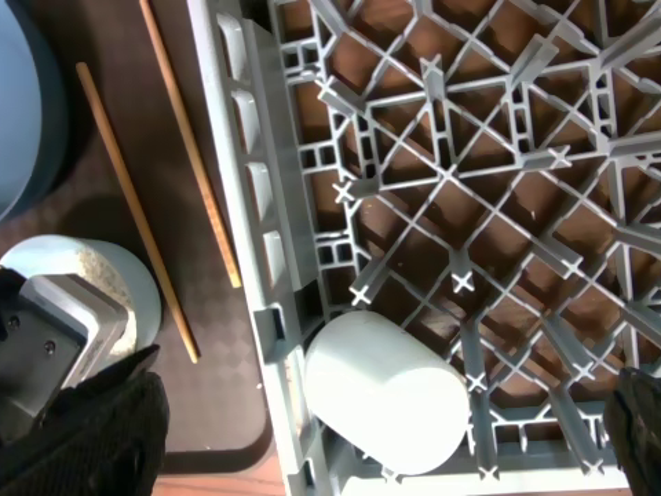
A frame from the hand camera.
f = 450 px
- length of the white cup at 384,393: 4.1 inches.
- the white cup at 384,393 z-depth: 8.4 inches.
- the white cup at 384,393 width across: 2.7 inches.
